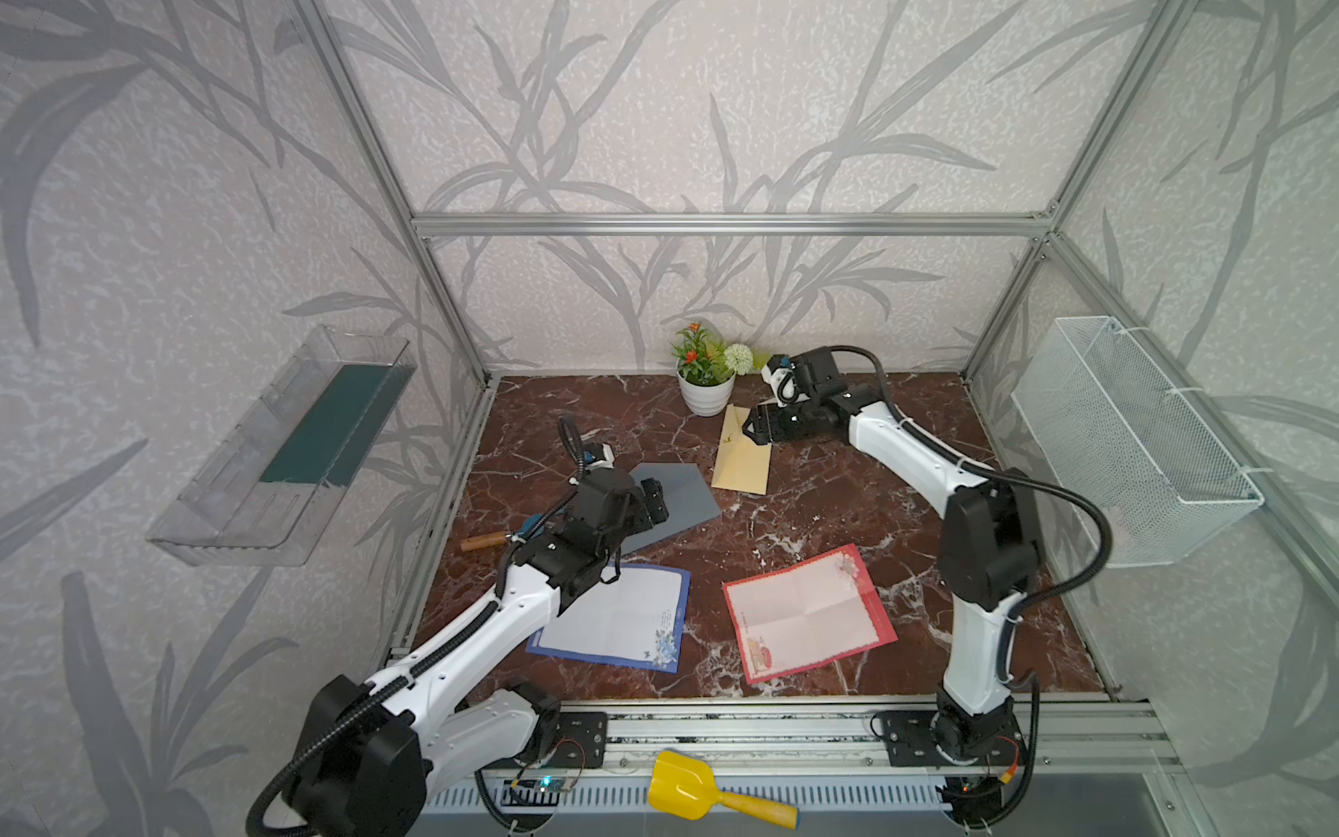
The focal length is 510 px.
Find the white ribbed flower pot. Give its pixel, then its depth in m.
(713, 400), 1.096 m
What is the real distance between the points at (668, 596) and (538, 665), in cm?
23.2
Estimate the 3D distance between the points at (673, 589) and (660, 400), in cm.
44.9
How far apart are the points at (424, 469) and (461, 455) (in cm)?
9.9
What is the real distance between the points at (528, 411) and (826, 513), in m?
0.688
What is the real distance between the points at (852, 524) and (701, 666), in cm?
38.1
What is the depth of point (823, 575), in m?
0.898
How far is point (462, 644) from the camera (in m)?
0.468
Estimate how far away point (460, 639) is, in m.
0.466
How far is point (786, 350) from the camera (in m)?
1.228
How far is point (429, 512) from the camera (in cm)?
105.4
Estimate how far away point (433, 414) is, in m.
1.077
